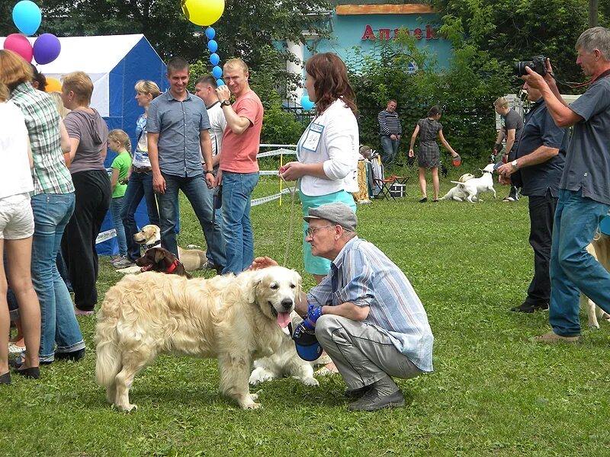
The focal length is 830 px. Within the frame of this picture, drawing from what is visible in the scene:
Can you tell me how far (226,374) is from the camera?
465 cm

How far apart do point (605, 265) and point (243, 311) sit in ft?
11.3

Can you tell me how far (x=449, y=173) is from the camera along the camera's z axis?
23969mm

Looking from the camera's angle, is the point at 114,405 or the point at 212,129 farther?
the point at 212,129

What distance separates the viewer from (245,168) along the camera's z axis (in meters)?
7.55

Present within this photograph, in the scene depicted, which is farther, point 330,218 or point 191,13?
point 191,13

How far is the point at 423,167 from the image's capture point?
18.0 meters

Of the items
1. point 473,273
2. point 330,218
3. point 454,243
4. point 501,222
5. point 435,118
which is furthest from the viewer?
point 435,118

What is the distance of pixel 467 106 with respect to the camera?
25359mm

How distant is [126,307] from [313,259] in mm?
1260

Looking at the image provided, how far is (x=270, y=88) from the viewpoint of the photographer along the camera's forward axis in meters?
27.0

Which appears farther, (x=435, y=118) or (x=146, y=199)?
(x=435, y=118)

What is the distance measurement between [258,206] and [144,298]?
11.7 metres

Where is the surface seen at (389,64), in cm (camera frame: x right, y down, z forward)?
(270, -526, 2658)

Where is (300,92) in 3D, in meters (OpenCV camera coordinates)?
(-0.19, -5.32, 32.47)

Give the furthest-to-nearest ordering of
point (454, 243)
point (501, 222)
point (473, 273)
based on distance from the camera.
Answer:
point (501, 222) → point (454, 243) → point (473, 273)

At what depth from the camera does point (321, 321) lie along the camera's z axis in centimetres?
446

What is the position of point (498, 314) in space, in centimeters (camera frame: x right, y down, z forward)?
(166, 74, 713)

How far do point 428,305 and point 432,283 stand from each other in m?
1.09

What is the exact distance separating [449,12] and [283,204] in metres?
18.0

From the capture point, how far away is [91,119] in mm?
6797

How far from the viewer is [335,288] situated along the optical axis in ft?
15.3

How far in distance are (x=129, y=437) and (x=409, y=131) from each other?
73.0ft
